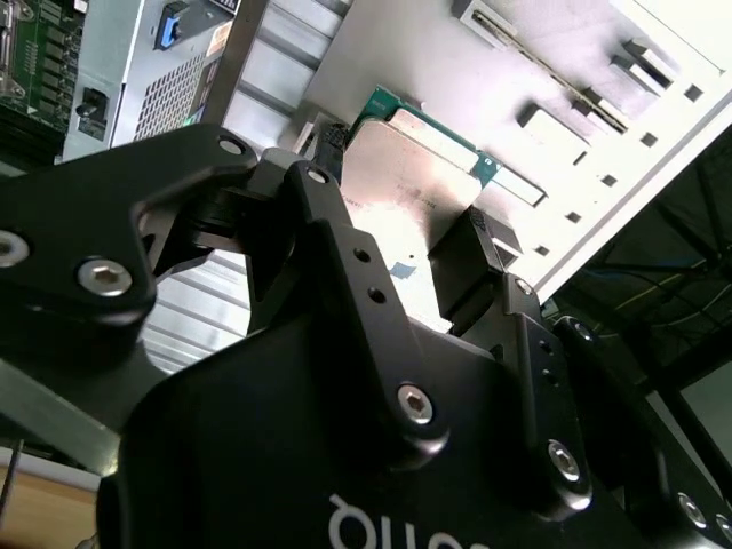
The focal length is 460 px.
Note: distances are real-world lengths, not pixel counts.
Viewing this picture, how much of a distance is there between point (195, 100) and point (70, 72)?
0.326ft

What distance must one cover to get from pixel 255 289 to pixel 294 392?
46mm

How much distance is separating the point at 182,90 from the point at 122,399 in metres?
0.234

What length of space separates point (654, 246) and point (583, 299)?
25.6 centimetres

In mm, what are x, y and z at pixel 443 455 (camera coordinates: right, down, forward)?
(13, 29, 73)

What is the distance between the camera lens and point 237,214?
0.350ft

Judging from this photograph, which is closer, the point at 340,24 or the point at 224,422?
the point at 224,422

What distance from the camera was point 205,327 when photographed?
471 mm

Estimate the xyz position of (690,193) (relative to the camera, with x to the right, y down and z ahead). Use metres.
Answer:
(0.897, -0.217, 1.229)

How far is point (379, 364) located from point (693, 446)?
1446mm

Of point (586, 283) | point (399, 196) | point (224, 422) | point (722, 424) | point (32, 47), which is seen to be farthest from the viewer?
point (586, 283)

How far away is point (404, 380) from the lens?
0.069 metres

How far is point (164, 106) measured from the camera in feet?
0.761

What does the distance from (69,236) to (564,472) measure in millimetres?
85

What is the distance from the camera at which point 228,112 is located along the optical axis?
34.0 centimetres

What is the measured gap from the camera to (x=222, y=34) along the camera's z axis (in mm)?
278

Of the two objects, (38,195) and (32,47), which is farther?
(32,47)

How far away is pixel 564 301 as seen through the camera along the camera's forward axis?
4.806 feet

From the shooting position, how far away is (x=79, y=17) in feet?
0.943

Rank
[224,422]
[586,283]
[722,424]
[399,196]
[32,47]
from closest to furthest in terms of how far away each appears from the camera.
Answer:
[224,422] < [399,196] < [32,47] < [722,424] < [586,283]

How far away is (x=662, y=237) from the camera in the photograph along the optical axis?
1.309m

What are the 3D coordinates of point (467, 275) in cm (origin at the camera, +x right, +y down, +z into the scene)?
(3.2, 0.1, 14.0)

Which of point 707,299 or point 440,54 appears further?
point 707,299
